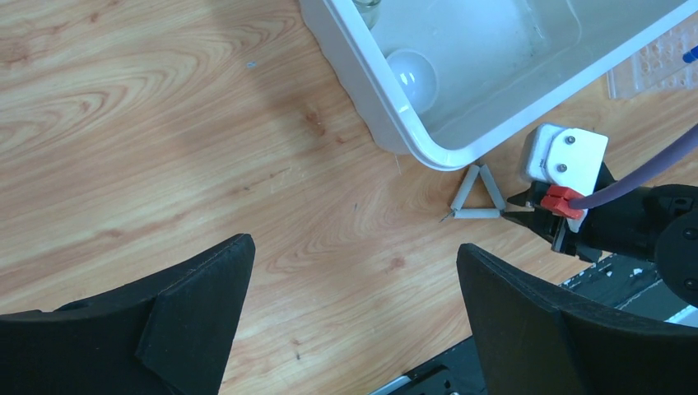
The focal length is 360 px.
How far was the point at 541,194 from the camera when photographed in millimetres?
241

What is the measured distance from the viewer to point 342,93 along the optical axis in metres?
0.362

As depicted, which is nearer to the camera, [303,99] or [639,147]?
[303,99]

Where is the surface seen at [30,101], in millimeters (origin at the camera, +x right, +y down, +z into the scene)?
(-276, -85, 299)

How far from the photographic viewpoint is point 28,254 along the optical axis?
11.87 inches

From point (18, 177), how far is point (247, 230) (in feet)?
0.635

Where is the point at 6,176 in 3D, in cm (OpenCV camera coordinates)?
(-29.4, -2.1, 29.6)

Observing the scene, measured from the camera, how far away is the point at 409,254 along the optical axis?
381mm

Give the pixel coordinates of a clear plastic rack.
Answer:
[658, 58]

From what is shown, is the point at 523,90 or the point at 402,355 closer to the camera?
the point at 523,90

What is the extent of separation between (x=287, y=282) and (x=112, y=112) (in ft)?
0.730

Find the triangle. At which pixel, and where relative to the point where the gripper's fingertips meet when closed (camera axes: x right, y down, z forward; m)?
(477, 194), offset (0.138, -0.026, 0.249)

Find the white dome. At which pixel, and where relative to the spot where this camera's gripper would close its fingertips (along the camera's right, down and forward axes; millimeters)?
(411,78), offset (60, -146, 219)

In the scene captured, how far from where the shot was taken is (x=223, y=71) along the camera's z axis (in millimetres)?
334

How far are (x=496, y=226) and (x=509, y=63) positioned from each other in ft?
0.609

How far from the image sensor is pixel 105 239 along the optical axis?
0.315 m

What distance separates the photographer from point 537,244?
1.370 ft

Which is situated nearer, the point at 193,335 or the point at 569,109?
the point at 193,335

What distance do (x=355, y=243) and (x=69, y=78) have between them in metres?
0.297

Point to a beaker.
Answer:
[366, 8]

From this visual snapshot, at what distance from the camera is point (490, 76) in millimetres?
396
